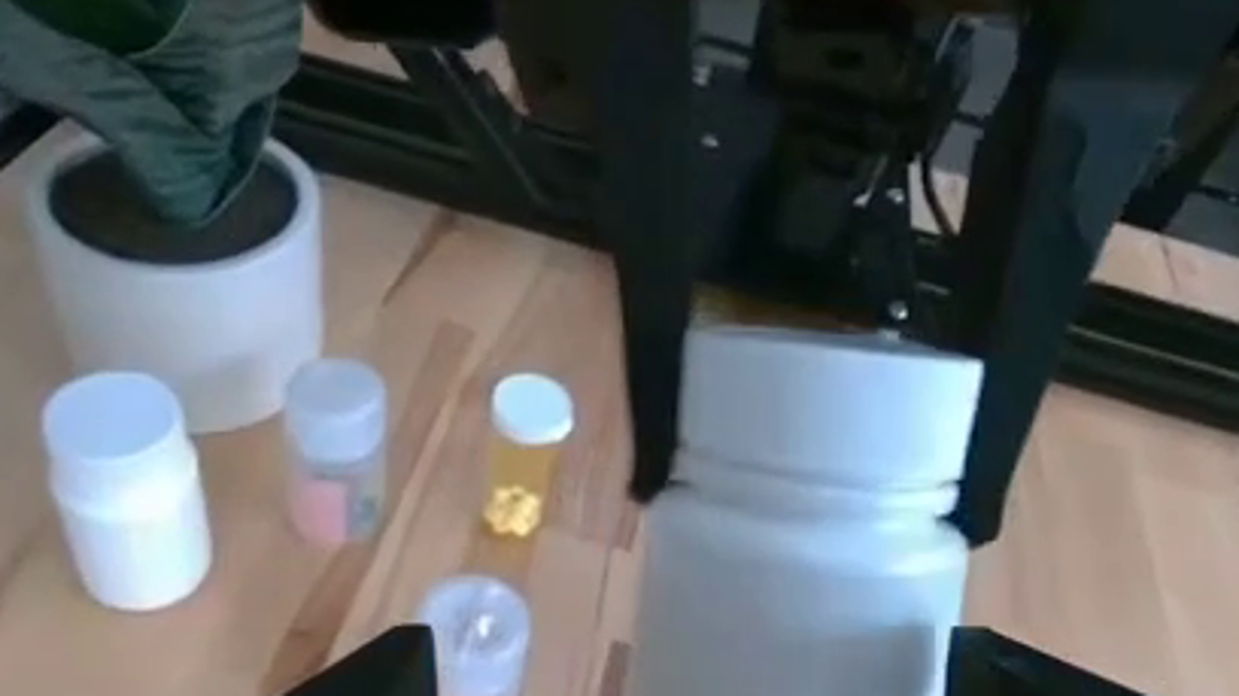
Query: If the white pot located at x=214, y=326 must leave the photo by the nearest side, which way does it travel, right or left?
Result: Left
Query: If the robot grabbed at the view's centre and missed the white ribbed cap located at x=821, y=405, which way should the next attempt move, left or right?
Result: Right
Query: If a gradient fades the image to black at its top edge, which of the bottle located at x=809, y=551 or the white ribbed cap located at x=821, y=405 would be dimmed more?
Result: The white ribbed cap
